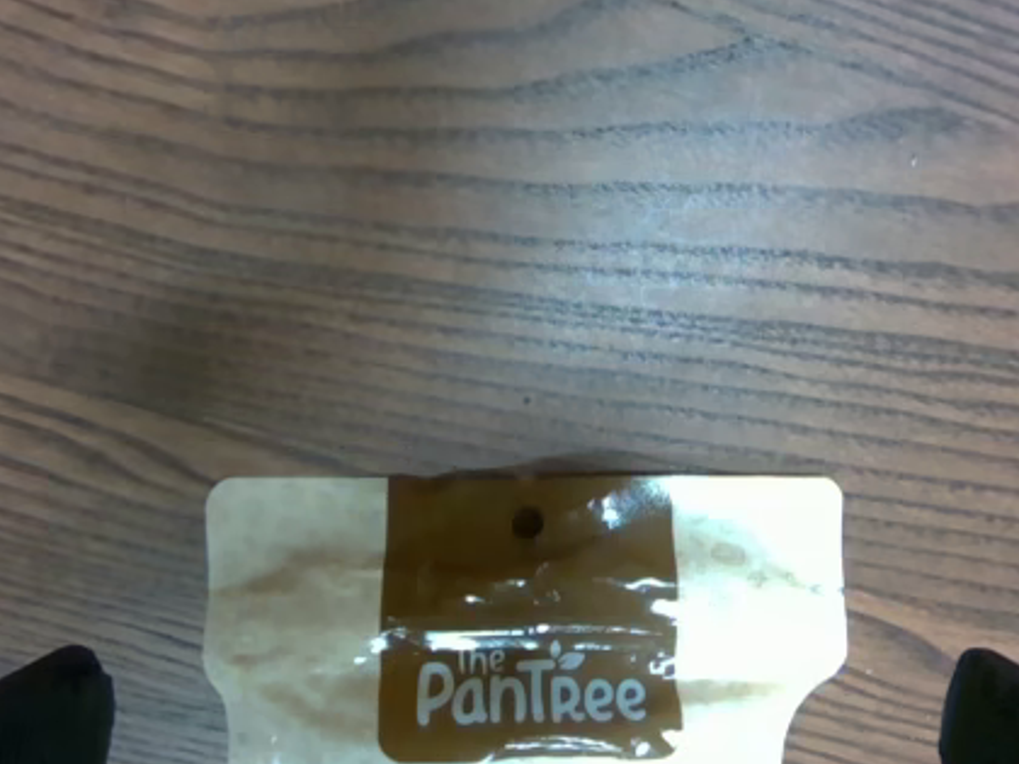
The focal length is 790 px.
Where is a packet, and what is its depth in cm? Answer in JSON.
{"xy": [517, 656], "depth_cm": 18.6}
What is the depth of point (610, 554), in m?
0.184
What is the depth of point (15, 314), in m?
0.180
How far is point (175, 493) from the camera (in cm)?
19.1
